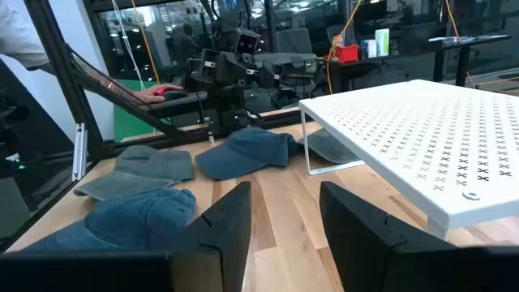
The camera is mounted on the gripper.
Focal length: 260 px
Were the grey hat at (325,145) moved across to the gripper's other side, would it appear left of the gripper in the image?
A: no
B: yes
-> B
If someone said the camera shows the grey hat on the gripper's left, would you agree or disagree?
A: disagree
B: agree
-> A
